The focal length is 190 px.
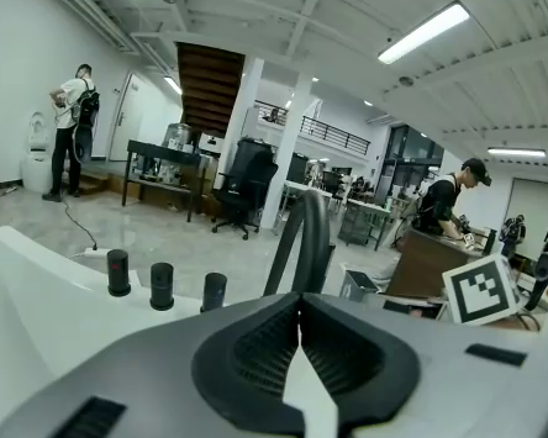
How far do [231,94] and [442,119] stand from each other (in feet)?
14.58

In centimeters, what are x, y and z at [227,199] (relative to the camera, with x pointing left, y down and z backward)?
(59.7, -24.8, -238.0)

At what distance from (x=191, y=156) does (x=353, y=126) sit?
5.45 m

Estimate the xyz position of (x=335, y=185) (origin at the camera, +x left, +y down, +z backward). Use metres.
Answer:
(-1.527, -0.830, -4.455)

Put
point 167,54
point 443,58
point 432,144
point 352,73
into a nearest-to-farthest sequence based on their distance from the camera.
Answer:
point 443,58 < point 352,73 < point 167,54 < point 432,144

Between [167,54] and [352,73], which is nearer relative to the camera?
[352,73]

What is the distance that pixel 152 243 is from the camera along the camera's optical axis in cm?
166.2

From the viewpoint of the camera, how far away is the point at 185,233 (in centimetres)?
207.0

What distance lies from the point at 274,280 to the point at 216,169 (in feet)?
9.55

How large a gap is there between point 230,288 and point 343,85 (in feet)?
11.20

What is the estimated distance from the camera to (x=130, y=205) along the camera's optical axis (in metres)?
2.33

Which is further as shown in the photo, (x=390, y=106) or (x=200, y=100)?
(x=200, y=100)

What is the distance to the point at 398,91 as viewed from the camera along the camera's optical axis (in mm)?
2447

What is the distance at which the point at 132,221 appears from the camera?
194.5 centimetres

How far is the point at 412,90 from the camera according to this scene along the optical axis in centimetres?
221.9

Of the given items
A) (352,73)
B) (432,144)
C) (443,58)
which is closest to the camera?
(443,58)

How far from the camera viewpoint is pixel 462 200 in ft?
11.99

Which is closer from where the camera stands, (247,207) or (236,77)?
(247,207)

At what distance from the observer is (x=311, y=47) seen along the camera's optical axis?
2146mm

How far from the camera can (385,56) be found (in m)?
1.44

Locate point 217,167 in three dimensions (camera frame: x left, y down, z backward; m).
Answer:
(0.918, -0.824, -2.917)

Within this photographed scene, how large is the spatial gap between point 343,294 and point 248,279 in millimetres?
783

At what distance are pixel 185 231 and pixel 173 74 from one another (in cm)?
411.1
